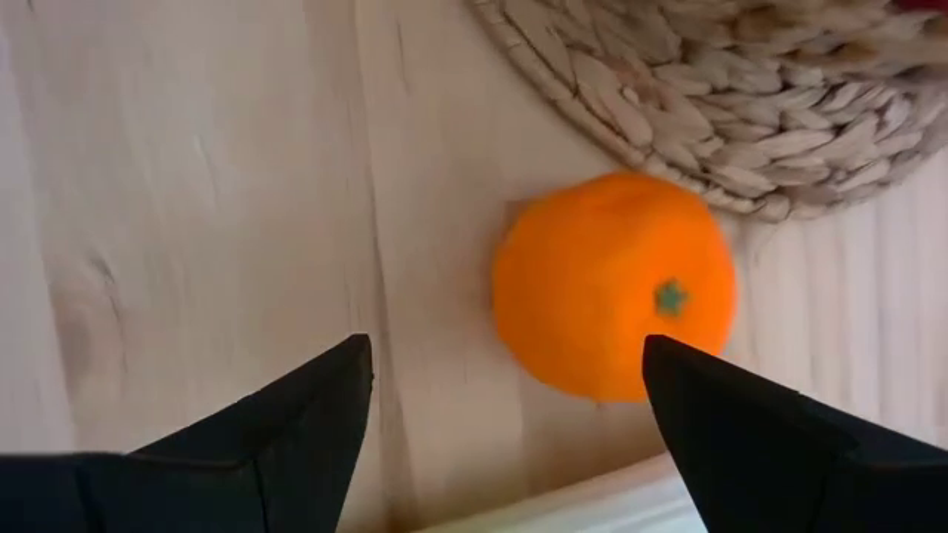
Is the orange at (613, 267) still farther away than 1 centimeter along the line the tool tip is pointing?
Yes
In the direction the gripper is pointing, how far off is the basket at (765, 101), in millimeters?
113 millimeters
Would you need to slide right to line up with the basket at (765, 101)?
Yes
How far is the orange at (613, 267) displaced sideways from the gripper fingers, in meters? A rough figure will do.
Right 0.03 meters
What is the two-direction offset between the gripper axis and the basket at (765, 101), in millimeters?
Right 110 millimeters and up 51 millimeters
